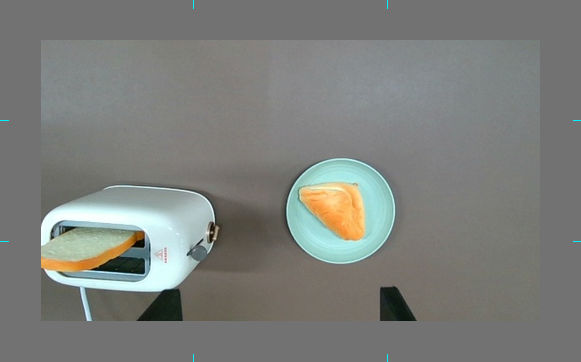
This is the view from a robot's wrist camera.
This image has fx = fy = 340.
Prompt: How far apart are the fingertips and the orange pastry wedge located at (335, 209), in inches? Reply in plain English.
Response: That's about 17.6 inches.

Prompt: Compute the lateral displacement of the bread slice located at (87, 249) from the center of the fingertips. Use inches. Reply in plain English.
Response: From here, 11.2 inches to the left.

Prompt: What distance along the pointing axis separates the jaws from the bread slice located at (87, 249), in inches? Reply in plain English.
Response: Around 11.1 inches to go.

